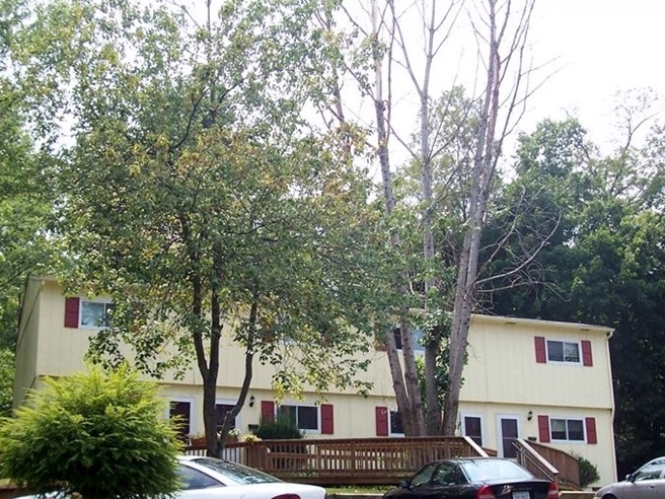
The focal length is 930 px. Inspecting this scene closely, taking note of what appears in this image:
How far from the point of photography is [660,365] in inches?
1590

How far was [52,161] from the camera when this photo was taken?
1781 cm

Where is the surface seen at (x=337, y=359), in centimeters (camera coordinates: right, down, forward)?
(13, 308, 2612)

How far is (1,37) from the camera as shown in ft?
76.4

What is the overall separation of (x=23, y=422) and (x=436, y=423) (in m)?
14.7

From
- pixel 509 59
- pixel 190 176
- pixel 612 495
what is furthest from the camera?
pixel 509 59

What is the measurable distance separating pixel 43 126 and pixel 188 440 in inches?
351

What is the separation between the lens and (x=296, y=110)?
17693 mm

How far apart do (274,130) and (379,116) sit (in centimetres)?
809

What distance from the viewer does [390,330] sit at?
20124 mm

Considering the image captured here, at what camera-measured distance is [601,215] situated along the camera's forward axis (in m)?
43.8

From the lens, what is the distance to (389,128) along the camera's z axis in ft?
83.4

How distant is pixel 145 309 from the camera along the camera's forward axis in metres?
17.2

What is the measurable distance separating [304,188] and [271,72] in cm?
229

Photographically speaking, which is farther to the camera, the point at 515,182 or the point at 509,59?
the point at 515,182

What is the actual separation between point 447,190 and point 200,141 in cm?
1534

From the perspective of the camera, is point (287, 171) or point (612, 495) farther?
point (612, 495)

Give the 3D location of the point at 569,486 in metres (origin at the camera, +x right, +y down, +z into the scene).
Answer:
(6.25, 6.25, 24.76)

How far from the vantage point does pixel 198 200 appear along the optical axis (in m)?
16.3

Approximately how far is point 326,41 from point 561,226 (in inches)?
1085

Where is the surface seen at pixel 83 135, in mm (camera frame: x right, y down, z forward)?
(-4598, -2107, 17127)

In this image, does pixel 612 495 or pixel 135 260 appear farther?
pixel 612 495

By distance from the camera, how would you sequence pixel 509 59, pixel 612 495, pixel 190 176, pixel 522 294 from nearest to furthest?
pixel 190 176 → pixel 612 495 → pixel 509 59 → pixel 522 294
